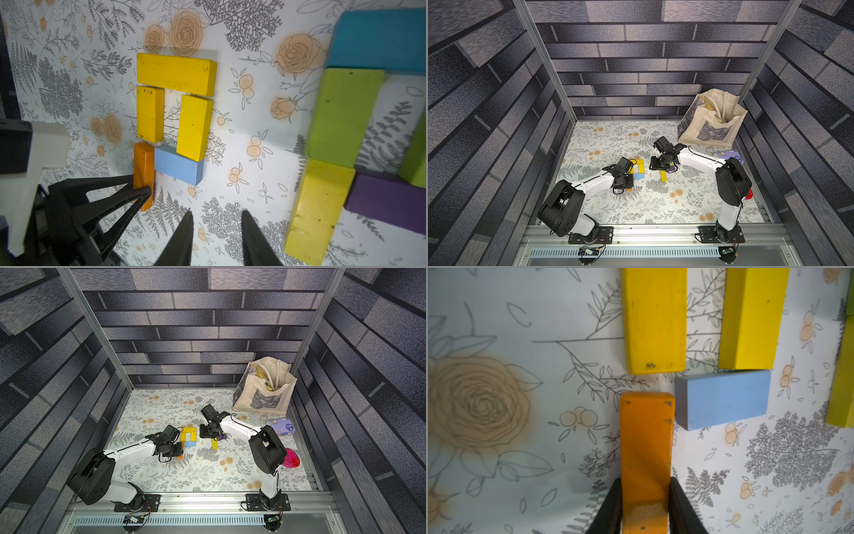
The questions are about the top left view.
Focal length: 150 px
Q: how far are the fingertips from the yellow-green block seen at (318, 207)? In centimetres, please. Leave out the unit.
8
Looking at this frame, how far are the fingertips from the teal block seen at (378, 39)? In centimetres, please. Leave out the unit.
14
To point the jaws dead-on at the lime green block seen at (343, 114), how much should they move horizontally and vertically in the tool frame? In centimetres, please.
9 to the right, 5 up
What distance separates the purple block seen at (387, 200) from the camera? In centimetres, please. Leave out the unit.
10
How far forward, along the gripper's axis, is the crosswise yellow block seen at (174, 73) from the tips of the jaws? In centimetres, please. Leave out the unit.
9
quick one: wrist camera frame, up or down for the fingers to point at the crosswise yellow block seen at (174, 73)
up
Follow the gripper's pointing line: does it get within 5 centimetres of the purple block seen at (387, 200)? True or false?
false
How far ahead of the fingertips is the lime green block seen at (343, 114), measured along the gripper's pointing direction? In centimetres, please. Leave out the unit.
3
